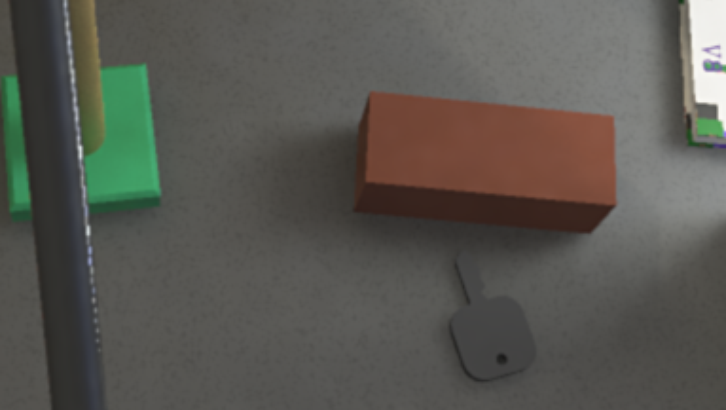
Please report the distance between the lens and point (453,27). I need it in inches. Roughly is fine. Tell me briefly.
The depth is 21 in.
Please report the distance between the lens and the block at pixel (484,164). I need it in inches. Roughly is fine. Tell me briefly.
The depth is 19 in.
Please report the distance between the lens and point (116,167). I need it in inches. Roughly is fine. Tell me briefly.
The depth is 19 in.
